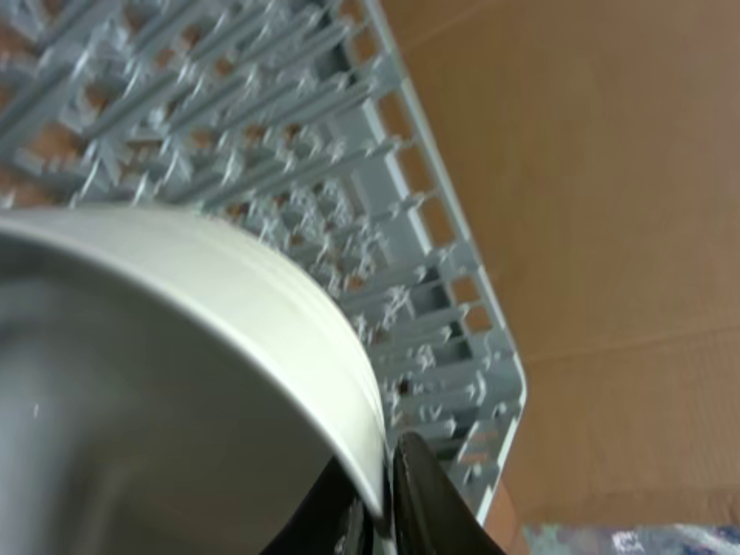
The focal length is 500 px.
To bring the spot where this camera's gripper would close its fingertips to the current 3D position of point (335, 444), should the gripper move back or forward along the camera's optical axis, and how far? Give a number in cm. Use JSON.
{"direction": "back", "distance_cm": 2.4}

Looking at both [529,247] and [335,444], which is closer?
[335,444]

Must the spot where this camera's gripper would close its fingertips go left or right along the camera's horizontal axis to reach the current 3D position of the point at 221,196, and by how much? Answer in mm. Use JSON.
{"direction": "left", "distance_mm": 100}

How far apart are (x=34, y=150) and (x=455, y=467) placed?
13.88 inches

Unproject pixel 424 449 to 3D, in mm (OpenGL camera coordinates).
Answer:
(9, -29, -84)

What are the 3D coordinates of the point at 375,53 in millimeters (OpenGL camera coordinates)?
(5, 207, -459)

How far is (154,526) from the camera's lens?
147 mm

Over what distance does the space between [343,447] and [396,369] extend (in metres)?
0.382

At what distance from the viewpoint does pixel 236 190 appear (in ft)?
1.119

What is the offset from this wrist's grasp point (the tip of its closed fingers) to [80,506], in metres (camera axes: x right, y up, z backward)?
(-0.084, -0.030, -0.047)

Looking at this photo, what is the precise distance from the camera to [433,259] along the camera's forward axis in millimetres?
415

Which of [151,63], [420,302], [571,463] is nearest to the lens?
[151,63]

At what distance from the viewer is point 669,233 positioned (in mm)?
461

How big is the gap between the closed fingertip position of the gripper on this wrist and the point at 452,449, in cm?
35.5

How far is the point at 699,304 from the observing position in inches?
18.36

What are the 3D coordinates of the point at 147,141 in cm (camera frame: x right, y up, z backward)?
(-13.4, 8.2, -30.3)

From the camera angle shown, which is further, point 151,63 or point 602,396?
point 602,396

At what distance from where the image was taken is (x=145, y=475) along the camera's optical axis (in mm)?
148

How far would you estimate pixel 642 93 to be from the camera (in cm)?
44.0

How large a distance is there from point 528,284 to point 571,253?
56 mm

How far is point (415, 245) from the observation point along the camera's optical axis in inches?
19.00

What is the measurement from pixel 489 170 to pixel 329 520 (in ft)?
1.640

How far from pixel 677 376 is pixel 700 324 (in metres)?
0.061

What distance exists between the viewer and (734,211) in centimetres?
43.2

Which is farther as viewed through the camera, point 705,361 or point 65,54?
point 705,361

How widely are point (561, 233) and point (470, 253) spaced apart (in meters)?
0.110

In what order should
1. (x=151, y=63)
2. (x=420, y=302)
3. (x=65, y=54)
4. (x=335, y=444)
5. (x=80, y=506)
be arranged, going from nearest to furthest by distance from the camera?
(x=335, y=444), (x=80, y=506), (x=65, y=54), (x=151, y=63), (x=420, y=302)
